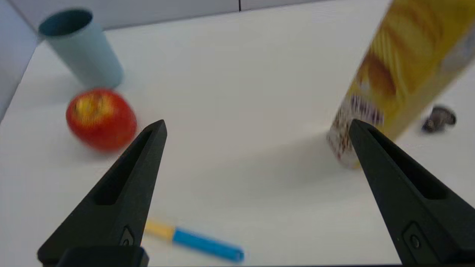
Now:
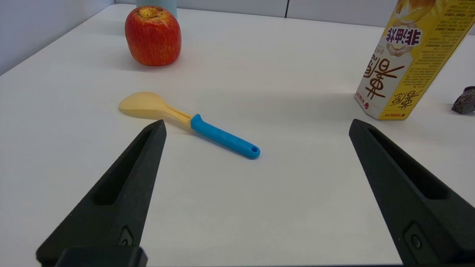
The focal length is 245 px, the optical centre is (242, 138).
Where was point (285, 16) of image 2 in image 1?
[239, 11]
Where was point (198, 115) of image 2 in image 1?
[179, 229]
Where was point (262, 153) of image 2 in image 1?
[248, 254]
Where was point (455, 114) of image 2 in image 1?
[427, 134]
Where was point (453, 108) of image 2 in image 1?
[424, 127]
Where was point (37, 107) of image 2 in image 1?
[15, 251]
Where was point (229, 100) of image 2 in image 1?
[203, 180]
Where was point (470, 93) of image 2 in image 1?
[436, 116]
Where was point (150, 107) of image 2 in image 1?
hidden
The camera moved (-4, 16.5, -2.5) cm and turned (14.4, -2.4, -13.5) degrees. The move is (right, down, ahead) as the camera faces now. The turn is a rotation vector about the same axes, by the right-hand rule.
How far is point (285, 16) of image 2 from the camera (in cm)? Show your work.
Same point in image 1: (239, 11)
Lens distortion: small
Without the rotation = (239, 11) rotated by (-14.4, 2.4, 13.5) degrees = (269, 84)
Shift in y = 84 - 16 = 68 px
Pixels from centre = 84 - 138 = -54 px
Depth = (focal length × move down - pixels from centre × move ahead) / shift = (245 × 16.5 - (-54) × (-2.5)) / 68 = (4042.5 - 135) / 68 = 3907.5 / 68 = 57.5 cm
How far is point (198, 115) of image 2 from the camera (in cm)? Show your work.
Same point in image 1: (179, 229)
Lens distortion: small
Without the rotation = (179, 229) rotated by (-14.4, 2.4, 13.5) degrees = (153, 286)
Shift in y = 286 - 115 = 171 px
Pixels from centre = 286 - 138 = 148 px
Depth = (focal length × move down - pixels from centre × move ahead) / shift = (245 × 16.5 - 148 × (-2.5)) / 171 = (4042.5 - (-370)) / 171 = 4412.5 / 171 = 25.8 cm
